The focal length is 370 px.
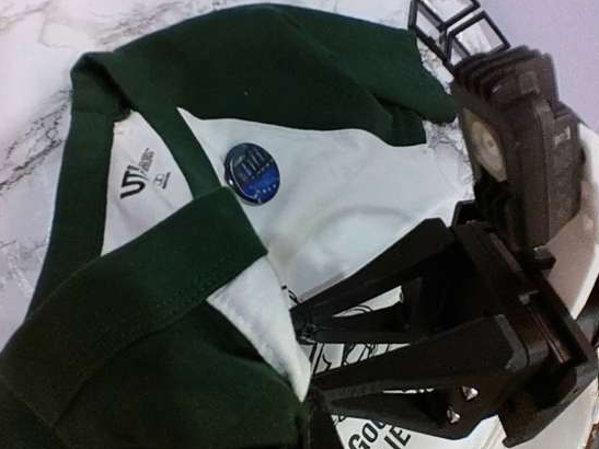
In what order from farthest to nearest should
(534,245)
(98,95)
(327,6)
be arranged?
1. (327,6)
2. (98,95)
3. (534,245)

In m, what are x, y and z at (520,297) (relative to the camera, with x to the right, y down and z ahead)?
(0.078, 0.026, 0.114)

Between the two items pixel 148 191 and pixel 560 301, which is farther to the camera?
pixel 148 191

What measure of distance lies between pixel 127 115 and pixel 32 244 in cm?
9.1

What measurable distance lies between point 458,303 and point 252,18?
248 mm

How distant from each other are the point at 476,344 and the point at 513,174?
5.4 cm

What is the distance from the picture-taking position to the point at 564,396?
9.2 centimetres

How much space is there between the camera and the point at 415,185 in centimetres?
35.1

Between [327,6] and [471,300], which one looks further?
[327,6]

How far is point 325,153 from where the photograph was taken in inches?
11.60

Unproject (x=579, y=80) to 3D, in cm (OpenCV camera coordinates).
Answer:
(53.3, -26.7, 53.3)

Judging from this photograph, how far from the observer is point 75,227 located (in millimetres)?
139

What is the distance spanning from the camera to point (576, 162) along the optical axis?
7.8 cm

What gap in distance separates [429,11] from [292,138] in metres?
0.347

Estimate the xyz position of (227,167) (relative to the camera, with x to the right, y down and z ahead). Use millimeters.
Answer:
(-47, -38, 240)

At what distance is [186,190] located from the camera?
0.159m

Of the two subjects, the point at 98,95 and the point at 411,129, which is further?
the point at 411,129

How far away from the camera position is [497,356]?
9.9cm

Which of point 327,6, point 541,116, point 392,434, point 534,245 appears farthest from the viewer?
point 327,6

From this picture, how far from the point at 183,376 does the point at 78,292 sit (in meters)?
0.034

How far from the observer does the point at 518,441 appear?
0.380 feet

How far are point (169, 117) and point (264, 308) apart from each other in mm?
146

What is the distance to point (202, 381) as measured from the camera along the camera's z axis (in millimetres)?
75
